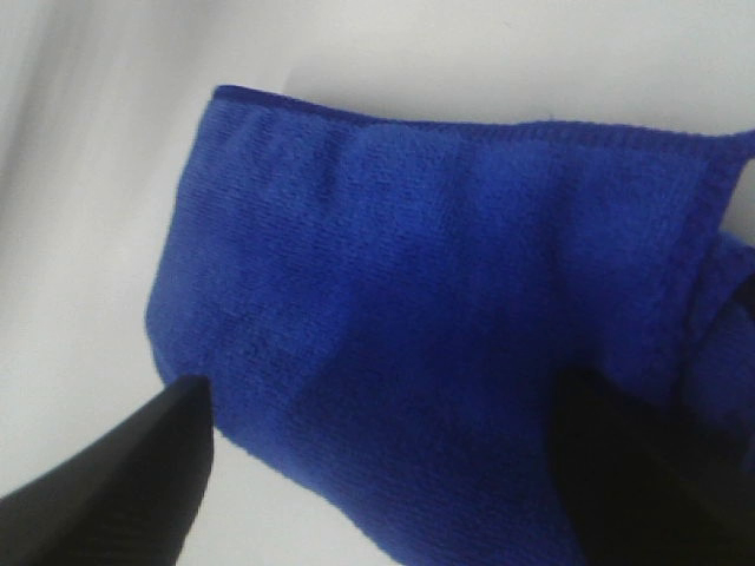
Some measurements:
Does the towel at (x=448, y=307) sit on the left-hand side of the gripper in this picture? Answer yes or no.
No
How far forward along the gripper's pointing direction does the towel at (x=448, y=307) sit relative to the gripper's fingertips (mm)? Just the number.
17
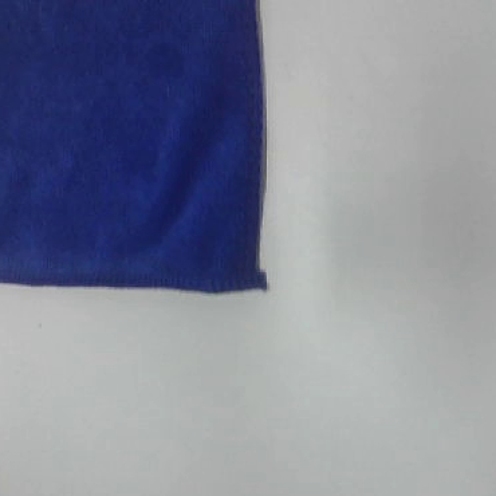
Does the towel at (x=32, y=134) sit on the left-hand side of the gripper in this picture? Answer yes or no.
Yes
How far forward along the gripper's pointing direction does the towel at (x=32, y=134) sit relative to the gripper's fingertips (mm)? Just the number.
132
